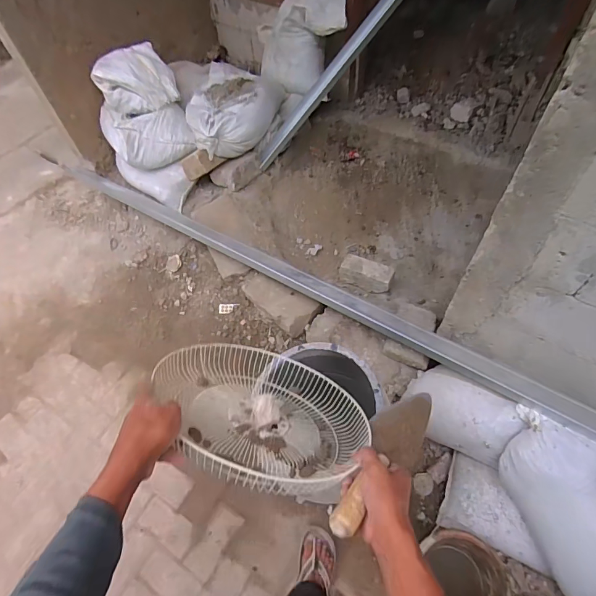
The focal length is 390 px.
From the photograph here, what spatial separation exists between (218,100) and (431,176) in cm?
101.4

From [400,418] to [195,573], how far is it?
98.6 cm

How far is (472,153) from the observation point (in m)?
1.801

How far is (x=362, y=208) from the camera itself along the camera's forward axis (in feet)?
5.893

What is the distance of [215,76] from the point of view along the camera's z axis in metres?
1.795

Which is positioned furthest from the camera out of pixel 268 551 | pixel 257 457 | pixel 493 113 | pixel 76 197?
pixel 76 197

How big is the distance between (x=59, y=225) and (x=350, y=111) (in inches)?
64.71

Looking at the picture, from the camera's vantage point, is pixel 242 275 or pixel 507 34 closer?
pixel 242 275

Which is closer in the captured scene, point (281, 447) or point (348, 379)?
point (281, 447)

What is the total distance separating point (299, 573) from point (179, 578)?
0.377 metres

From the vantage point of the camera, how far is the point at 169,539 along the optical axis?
49.88 inches

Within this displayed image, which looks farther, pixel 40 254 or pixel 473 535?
pixel 40 254

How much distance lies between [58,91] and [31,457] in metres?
1.454

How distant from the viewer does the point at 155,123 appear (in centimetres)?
169.4

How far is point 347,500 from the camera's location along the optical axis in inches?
19.82

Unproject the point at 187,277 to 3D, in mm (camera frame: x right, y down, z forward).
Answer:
(-491, -92, 1760)

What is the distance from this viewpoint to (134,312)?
5.655ft

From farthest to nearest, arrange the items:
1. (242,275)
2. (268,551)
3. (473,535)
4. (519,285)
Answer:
(242,275), (268,551), (473,535), (519,285)

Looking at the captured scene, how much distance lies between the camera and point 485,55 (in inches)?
78.38

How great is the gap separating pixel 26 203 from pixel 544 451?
2.679 meters

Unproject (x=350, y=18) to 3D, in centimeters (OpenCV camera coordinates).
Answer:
(22.1, -118.5, 167.6)

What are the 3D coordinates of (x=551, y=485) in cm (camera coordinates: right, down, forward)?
(64.7, 47.8, 100.8)

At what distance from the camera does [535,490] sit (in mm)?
1029
